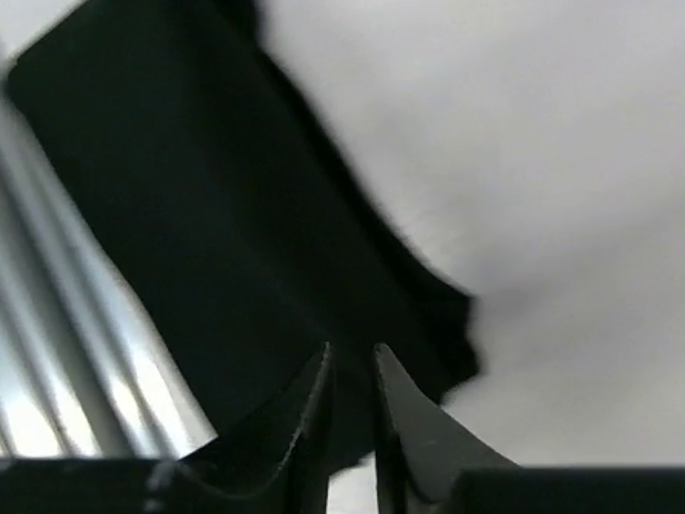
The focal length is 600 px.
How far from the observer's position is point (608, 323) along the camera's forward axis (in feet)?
0.79

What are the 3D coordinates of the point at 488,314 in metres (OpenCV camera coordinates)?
(0.061, 0.024, 0.249)

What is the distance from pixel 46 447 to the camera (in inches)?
11.42

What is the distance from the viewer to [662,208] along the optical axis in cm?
23.7

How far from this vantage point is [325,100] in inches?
10.53

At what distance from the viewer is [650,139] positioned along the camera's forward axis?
0.786ft

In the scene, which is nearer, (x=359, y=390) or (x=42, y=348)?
(x=359, y=390)

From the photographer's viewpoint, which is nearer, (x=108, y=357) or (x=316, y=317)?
(x=316, y=317)

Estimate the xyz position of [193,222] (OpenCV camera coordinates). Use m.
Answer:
(-0.060, -0.014, 0.244)

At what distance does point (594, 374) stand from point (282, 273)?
133 mm

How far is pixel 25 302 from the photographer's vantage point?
0.974 feet

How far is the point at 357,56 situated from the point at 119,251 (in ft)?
0.43

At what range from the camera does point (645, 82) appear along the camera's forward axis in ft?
0.79

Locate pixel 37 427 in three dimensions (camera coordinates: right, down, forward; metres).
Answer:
(-0.148, 0.083, 0.291)

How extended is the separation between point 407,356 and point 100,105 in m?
0.16

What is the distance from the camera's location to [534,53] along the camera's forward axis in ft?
0.82

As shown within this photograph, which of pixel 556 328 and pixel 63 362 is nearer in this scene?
pixel 556 328

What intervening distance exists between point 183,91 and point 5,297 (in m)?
0.14

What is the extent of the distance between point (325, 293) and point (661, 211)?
139mm

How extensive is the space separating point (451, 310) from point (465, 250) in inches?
1.03

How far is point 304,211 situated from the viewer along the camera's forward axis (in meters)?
0.25
